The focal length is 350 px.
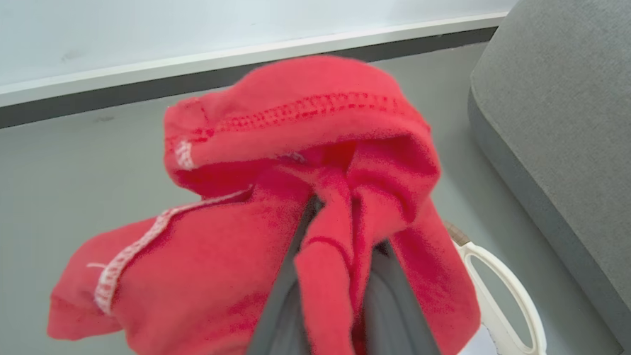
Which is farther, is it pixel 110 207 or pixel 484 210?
pixel 484 210

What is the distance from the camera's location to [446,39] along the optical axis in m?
0.711

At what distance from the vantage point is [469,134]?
610 millimetres

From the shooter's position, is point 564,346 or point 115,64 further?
point 115,64

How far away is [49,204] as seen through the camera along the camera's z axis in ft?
1.531

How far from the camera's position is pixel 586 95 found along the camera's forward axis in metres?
0.347

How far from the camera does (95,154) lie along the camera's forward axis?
1.684 feet

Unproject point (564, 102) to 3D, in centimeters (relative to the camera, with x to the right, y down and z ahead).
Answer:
(28.0, -8.5, 37.1)

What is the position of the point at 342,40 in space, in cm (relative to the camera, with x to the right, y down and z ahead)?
(4.8, -24.2, 60.4)

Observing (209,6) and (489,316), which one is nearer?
(489,316)

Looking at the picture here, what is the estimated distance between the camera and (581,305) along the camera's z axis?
0.465 m

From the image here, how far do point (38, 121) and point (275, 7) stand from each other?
1.303ft

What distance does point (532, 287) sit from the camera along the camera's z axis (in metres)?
0.473

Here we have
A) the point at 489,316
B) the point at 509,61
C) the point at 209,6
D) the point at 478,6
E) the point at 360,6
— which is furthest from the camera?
the point at 478,6

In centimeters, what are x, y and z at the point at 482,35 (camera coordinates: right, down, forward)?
(36.8, -31.2, 73.7)

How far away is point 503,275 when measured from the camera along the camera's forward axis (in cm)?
30.2

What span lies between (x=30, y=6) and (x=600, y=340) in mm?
842

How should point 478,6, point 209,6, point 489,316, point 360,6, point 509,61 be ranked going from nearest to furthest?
point 489,316 < point 509,61 < point 209,6 < point 360,6 < point 478,6

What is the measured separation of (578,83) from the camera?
35.3 cm

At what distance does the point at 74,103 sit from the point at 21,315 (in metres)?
0.301

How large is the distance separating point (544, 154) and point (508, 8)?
0.460 metres

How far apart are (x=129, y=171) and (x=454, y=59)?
2.125 ft

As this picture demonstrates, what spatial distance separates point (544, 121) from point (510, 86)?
0.066 m
